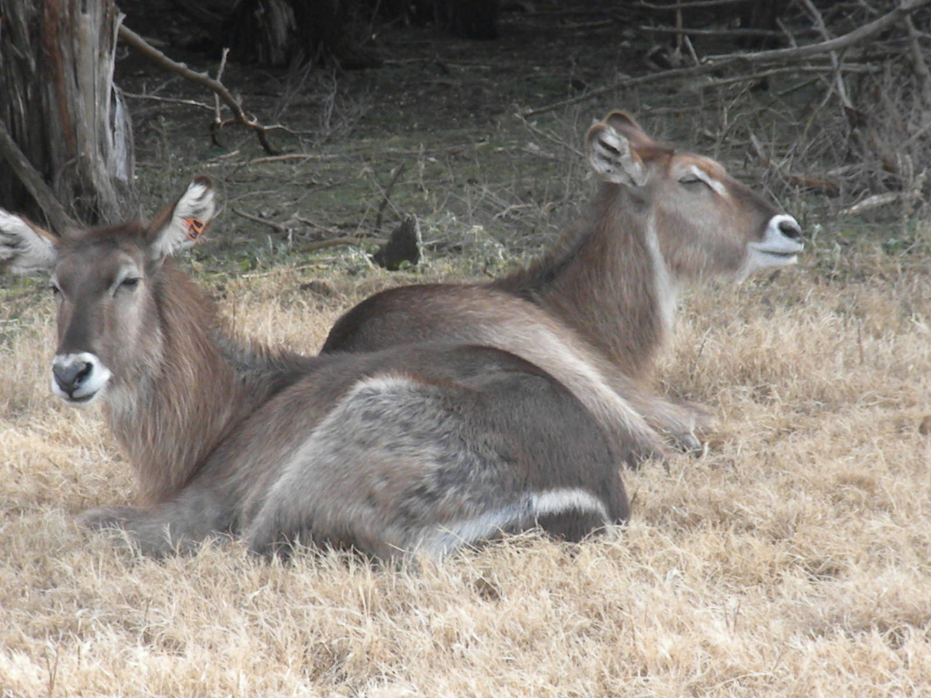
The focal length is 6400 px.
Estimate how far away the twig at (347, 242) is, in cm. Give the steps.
Edges: (298, 247), (386, 240)
True size ≈ 26.1 cm
Apparent size = sqrt((386 - 298)^2 + (247 - 240)^2) = 88 px
Distance from the camera = focal length * true size / apparent size = 6400 * 26.1 / 88 = 1898.2 cm
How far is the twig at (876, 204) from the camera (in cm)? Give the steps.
Edges: (841, 213), (903, 192)
True size ≈ 20.4 cm
Apparent size = sqrt((903 - 841)^2 + (213 - 192)^2) = 65 px
Distance from the camera = focal length * true size / apparent size = 6400 * 20.4 / 65 = 2008.6 cm
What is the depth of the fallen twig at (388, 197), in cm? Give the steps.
Edges: (402, 163), (375, 231)
True size ≈ 22.1 cm
Apparent size = sqrt((402 - 375)^2 + (231 - 163)^2) = 73 px
Distance from the camera = focal length * true size / apparent size = 6400 * 22.1 / 73 = 1937.5 cm
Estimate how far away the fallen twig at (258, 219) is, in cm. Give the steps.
Edges: (230, 209), (288, 230)
True size ≈ 18.7 cm
Apparent size = sqrt((288 - 230)^2 + (230 - 209)^2) = 62 px
Distance from the camera = focal length * true size / apparent size = 6400 * 18.7 / 62 = 1930.3 cm
